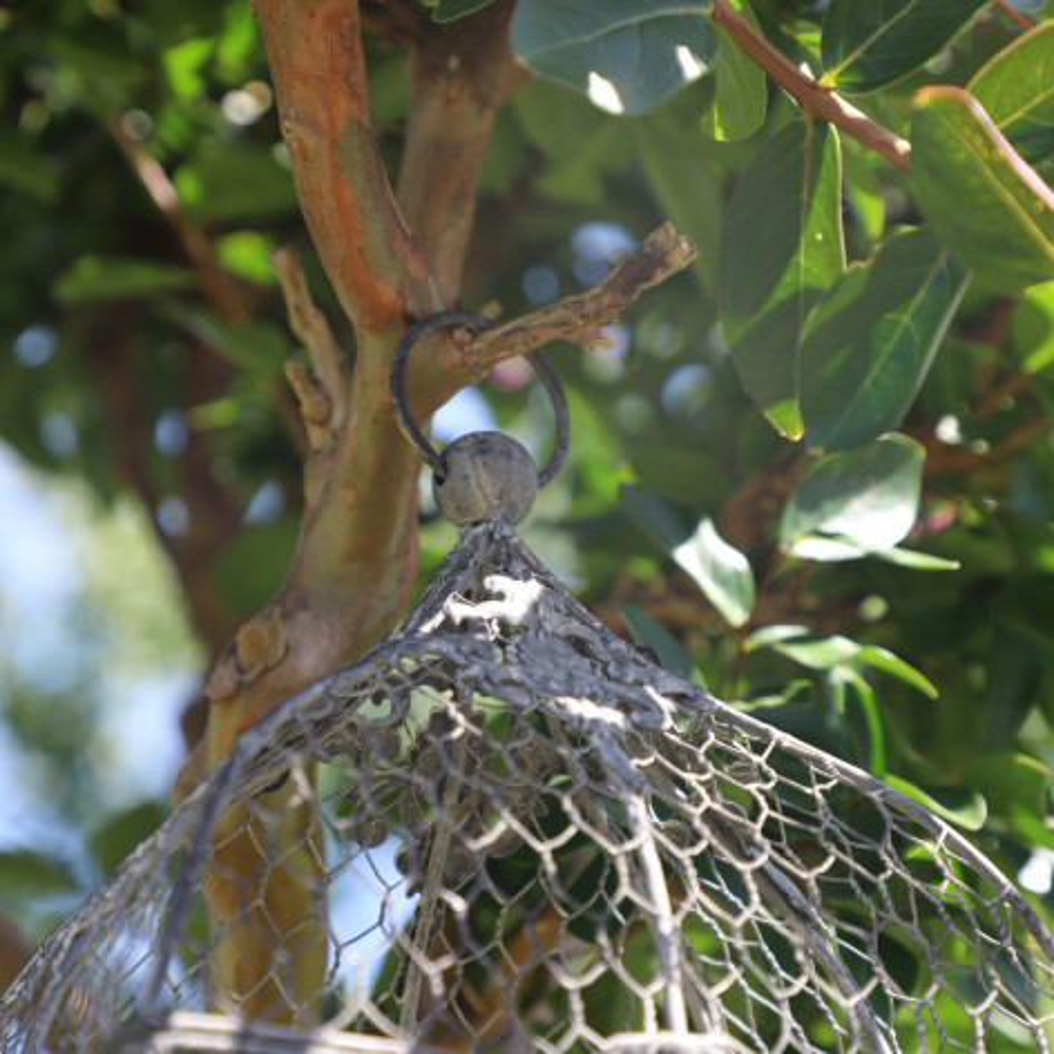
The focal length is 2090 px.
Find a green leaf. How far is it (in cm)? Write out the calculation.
Pixel: (780, 260)
Opposite edges: (764, 414), (800, 121)
Apparent size = sqrt((800 - 764)^2 + (414 - 121)^2) = 295 px
True size ≈ 6.9 cm
Depth = focal length * true size / apparent size = 2090 * 6.9 / 295 = 48.9 cm
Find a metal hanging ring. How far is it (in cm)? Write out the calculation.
Pixel: (474, 327)
Opposite edges: (396, 351), (570, 434)
Apparent size = sqrt((570 - 396)^2 + (434 - 351)^2) = 193 px
True size ≈ 4.5 cm
Depth = focal length * true size / apparent size = 2090 * 4.5 / 193 = 48.7 cm
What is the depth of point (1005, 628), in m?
0.60
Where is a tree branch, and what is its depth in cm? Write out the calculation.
Pixel: (550, 322)
Opposite edges: (409, 394), (693, 246)
Apparent size = sqrt((693 - 409)^2 + (394 - 246)^2) = 320 px
True size ≈ 7.1 cm
Depth = focal length * true size / apparent size = 2090 * 7.1 / 320 = 46.4 cm
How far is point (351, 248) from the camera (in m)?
0.49
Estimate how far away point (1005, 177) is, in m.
0.42
